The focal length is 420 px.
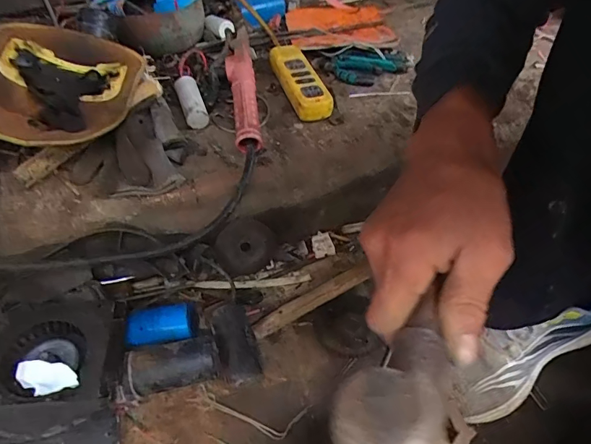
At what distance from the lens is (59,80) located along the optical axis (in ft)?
2.05

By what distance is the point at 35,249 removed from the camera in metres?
0.55

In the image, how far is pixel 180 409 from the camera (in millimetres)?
534

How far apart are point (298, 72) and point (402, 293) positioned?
1.845 feet

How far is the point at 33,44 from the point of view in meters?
0.64

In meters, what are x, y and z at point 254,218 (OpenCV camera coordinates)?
(-0.061, -0.006, 0.632)

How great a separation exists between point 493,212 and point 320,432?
384 mm

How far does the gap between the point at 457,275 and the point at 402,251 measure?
34 mm

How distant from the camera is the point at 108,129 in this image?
1.789ft

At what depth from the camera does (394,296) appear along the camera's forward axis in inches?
9.02

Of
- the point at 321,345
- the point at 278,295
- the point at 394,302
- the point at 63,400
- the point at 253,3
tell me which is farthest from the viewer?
the point at 253,3

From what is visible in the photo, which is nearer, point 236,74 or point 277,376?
point 277,376

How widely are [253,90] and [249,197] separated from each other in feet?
0.61

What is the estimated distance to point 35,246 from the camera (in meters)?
0.56

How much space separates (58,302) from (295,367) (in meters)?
0.32

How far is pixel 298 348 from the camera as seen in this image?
23.05 inches

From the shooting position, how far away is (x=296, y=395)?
549 mm

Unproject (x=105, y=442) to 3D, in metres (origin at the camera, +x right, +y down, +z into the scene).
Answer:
(-0.209, 0.242, 0.461)

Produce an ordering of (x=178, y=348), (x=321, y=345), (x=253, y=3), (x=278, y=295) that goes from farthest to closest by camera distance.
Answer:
(x=253, y=3) → (x=278, y=295) → (x=321, y=345) → (x=178, y=348)

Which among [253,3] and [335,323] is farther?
[253,3]

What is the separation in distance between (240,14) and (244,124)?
35.4cm

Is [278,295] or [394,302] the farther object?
[278,295]

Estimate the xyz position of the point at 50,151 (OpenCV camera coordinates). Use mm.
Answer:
(-328, -94, 563)
